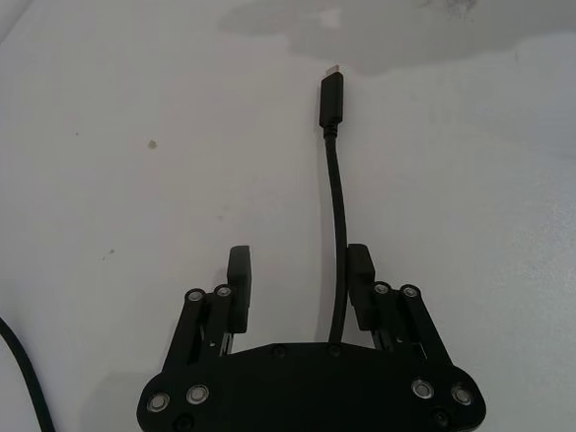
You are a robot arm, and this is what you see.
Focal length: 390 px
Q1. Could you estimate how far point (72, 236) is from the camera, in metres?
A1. The depth is 0.204 m.

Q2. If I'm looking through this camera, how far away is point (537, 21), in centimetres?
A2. Approximately 22.0 cm.

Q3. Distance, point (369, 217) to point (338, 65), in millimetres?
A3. It comes to 95 mm.

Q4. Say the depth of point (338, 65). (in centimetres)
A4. That's 22.1 cm.

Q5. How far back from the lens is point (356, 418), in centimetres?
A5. Close to 9.1 cm.

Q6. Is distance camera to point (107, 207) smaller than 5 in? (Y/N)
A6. N

